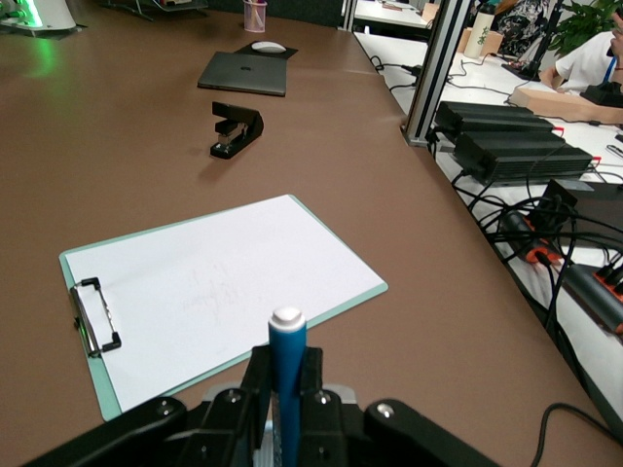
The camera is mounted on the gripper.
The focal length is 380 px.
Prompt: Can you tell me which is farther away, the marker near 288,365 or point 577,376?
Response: Point 577,376.

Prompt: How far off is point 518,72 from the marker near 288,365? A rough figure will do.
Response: 180 cm.

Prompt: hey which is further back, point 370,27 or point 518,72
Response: Point 370,27.

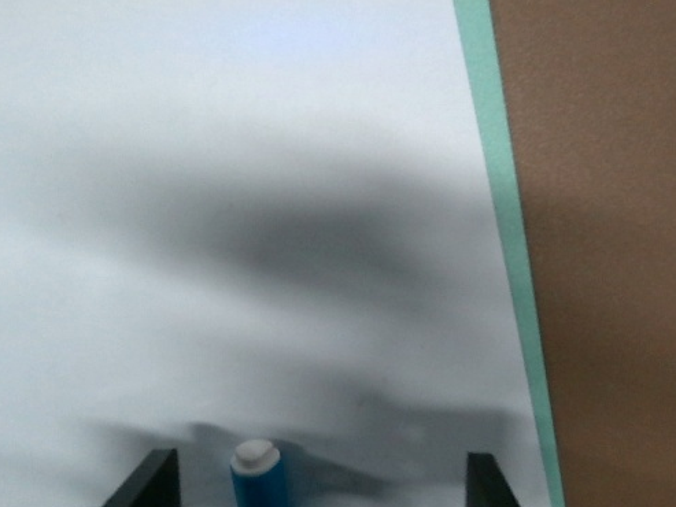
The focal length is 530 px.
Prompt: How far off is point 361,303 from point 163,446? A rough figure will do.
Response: 8 cm.

